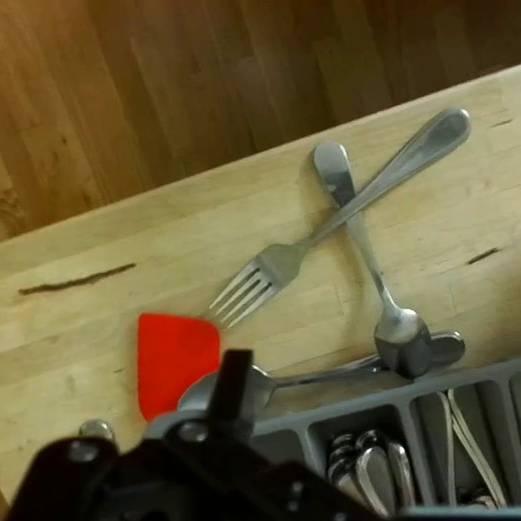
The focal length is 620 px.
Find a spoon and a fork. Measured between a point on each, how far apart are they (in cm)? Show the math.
Spoon: at (402, 334), depth: about 40.3 cm
Fork: at (271, 271), depth: about 40.2 cm
Difference across the image: about 9.5 cm
Depth difference = 40.3 - 40.2 = 0.1 cm
Distance = sqrt(difference across the image^2 + depth difference^2) = sqrt(9.5^2 + 0.1^2) = 9.5 cm
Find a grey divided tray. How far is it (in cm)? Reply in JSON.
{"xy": [402, 410], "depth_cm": 37.9}
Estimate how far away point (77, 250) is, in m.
0.405
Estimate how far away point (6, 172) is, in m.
1.305
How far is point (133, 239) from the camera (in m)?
0.402
